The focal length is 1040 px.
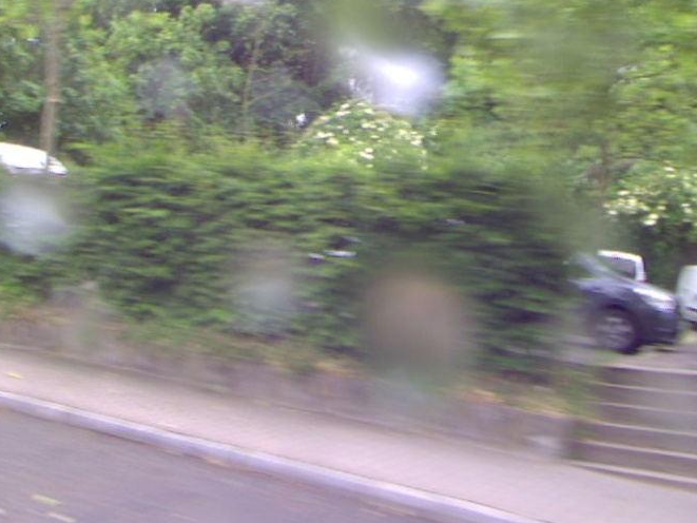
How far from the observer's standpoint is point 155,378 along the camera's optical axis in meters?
11.0

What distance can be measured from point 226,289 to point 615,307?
6.30 meters

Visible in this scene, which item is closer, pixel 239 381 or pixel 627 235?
pixel 239 381

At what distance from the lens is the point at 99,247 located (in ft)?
39.7

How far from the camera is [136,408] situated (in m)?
9.27

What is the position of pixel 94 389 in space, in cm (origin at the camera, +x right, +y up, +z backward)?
(-249, -120, -1004)

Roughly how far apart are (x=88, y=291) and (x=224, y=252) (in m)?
2.23

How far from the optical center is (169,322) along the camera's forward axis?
11237mm

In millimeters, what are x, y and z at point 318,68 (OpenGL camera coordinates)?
(-1119, 6810, -38243)

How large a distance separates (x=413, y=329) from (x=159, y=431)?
10.4 ft

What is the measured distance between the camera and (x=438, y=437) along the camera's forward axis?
9477mm

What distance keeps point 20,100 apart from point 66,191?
11.1 metres

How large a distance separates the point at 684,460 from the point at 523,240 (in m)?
2.38

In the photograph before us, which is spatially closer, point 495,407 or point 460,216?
point 495,407

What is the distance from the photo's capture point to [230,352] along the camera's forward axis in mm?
10676

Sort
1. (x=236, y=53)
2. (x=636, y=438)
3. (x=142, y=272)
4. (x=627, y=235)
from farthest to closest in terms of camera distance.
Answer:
(x=236, y=53) → (x=627, y=235) → (x=142, y=272) → (x=636, y=438)

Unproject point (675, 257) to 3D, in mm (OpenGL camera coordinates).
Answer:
(9730, 83, -31463)

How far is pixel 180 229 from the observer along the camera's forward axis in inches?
448

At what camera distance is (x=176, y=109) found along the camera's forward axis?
30309 mm

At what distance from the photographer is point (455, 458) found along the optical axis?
873cm

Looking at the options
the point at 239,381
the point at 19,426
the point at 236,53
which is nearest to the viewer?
the point at 19,426

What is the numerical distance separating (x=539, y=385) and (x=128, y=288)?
4.73 meters
